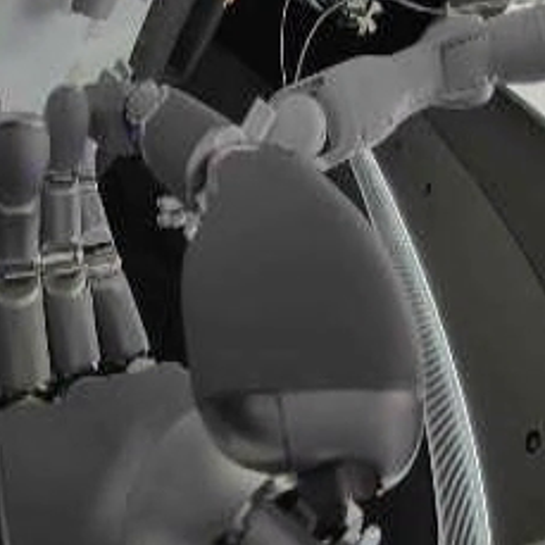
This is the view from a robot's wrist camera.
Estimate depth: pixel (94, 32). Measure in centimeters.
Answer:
approx. 17.5 cm
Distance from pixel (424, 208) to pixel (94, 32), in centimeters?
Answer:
approx. 291.1 cm
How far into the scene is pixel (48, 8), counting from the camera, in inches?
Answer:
approx. 4.1 in
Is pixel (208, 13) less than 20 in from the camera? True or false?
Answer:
false
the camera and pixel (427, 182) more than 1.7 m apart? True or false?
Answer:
true
